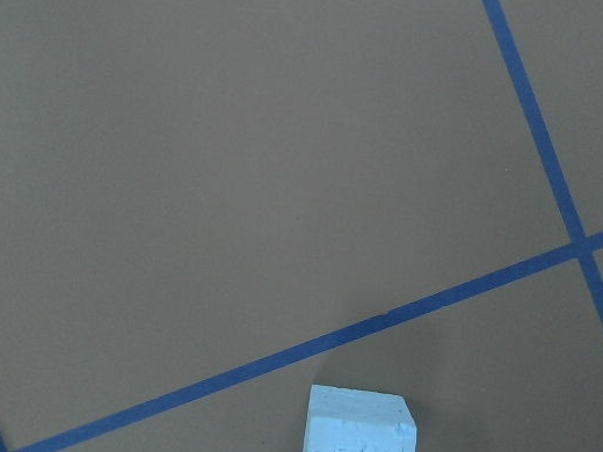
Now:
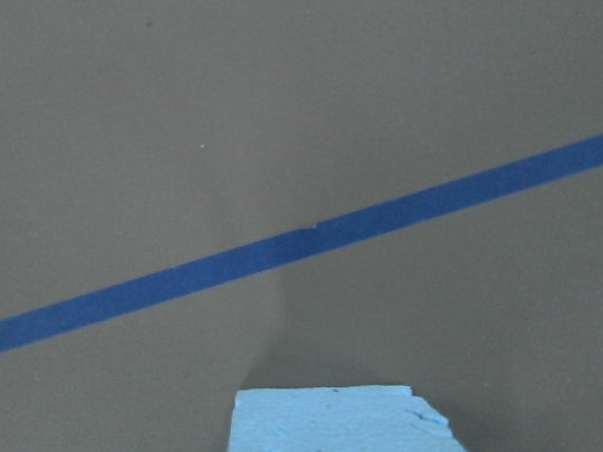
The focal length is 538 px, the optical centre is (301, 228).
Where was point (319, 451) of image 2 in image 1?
[400, 424]
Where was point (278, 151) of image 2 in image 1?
[365, 275]
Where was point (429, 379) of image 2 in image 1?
[452, 389]
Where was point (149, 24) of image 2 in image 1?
[297, 217]
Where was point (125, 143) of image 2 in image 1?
[288, 276]
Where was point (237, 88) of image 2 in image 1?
[342, 245]
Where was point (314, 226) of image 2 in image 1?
[386, 312]
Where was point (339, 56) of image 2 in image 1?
[393, 224]
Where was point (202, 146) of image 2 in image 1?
[326, 275]
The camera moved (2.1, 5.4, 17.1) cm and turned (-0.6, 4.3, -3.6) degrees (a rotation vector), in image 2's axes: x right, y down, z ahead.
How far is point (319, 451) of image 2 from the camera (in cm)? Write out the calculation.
Same point in image 1: (400, 424)
Lens distortion: small
With the camera's turn undone = (400, 424) rotated by (0.6, -4.3, 3.6) degrees = (346, 420)
Shift in y = 420 − 451 = -31 px
Pixels from centre = 420 − 228 = 192 px
Depth = (focal length × move down − pixels from centre × move ahead) / shift = (538 × 5.4 − 192 × 17.1) / (-31) = (2905.2 − 3283.2) / (-31) = -378 / (-31) = 12.2 cm
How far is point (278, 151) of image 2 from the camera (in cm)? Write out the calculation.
Same point in image 1: (365, 275)
Lens distortion: small
With the camera's turn undone = (365, 275) rotated by (0.6, -4.3, 3.6) degrees = (321, 272)
Shift in y = 272 − 151 = 121 px
Pixels from centre = 272 − 228 = 44 px
Depth = (focal length × move down − pixels from centre × move ahead) / shift = (538 × 5.4 − 44 × 17.1) / 121 = (2905.2 − 752.4) / 121 = 2152.8 / 121 = 17.8 cm
